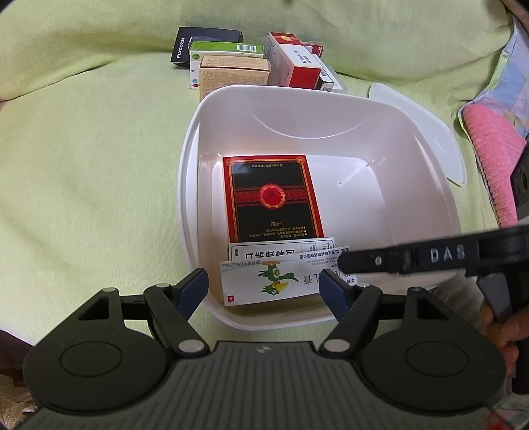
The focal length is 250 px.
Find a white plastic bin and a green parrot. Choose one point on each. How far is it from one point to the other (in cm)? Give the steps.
White plastic bin: pixel (383, 190), depth ≈ 34.9 cm
Green parrot: pixel (272, 272), depth ≈ 20.9 cm
Gap across the image ≈ 19.6 cm
Depth gap = 34.9 − 20.9 = 14.0 cm
Straight-line distance = √(gap across the image² + depth gap²) = √(19.6² + 14.0²) = 24.1 cm
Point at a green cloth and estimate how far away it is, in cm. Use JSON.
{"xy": [92, 133], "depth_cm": 33.2}
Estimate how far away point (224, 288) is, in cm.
19.8
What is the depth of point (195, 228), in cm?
18.4
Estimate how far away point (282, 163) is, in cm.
31.8
